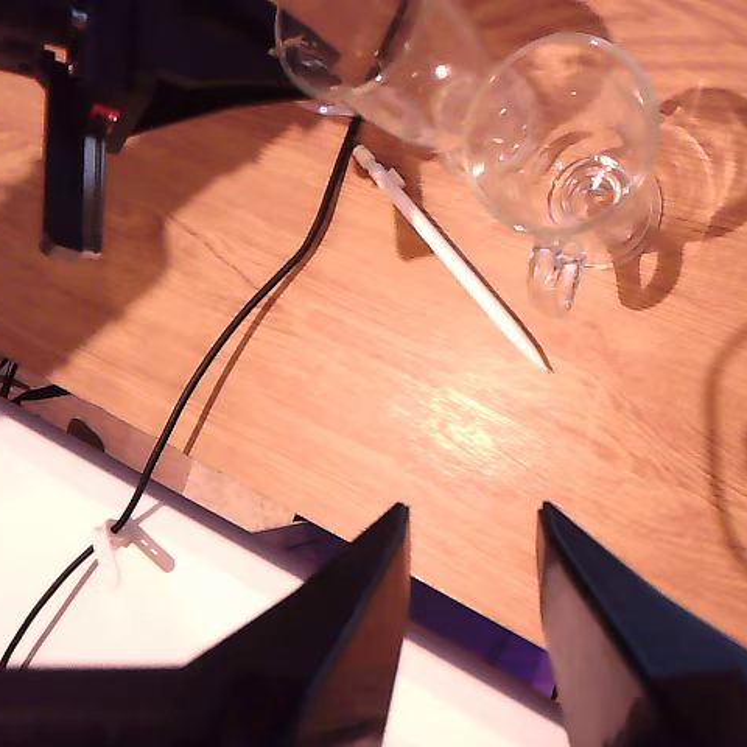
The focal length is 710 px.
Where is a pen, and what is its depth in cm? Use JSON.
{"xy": [452, 257], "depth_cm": 34.9}
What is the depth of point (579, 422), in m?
0.34
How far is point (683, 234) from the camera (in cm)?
32.0
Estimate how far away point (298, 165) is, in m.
0.38
